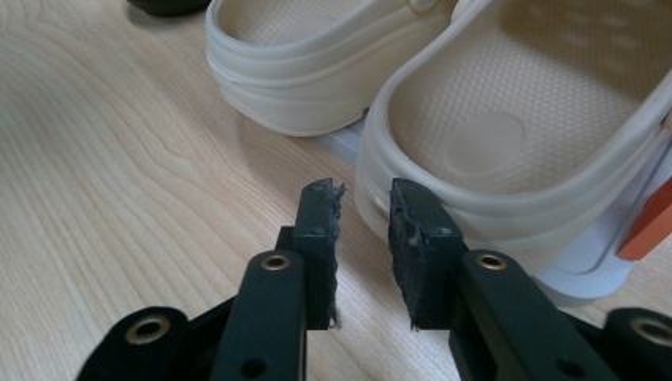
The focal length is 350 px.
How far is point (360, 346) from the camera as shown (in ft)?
0.452

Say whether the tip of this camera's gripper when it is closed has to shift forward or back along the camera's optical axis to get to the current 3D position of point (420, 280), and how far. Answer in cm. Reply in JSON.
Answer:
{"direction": "back", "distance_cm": 3.7}

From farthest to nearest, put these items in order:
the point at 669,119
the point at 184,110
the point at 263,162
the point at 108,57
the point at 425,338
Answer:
the point at 108,57 > the point at 184,110 > the point at 263,162 > the point at 425,338 > the point at 669,119

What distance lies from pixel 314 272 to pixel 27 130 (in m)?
0.243

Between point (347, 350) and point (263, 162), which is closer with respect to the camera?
point (347, 350)

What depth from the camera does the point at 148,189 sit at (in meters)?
0.186

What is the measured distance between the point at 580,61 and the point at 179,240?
201 mm

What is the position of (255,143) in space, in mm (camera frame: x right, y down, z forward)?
(-45, -27, 198)

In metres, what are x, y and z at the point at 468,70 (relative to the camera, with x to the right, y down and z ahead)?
(0.056, -0.050, 0.145)

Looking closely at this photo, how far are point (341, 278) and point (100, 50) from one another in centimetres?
25.3

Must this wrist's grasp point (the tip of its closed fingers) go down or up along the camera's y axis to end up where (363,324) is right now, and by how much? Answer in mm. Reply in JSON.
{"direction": "down", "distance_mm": 49}

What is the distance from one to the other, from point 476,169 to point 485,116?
27 millimetres

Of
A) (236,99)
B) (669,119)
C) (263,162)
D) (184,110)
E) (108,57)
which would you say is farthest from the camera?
(108,57)

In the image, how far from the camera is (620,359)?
0.057 m

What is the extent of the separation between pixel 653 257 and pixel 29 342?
27.3 cm

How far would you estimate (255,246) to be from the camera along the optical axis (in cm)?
16.4

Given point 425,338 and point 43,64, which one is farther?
point 43,64

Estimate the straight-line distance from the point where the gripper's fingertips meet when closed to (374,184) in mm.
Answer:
9

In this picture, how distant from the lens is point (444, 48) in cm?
13.1

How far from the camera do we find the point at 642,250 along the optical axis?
0.433 ft

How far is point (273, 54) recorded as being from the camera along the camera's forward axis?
13.9 cm

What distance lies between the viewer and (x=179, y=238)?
0.169 m

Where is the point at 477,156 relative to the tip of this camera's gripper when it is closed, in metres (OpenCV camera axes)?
(0.045, -0.019, 0.018)

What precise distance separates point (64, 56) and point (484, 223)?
1.022ft

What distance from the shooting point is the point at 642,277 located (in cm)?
14.4

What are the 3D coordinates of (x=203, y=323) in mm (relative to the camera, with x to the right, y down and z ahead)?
(-25, 25, 65)
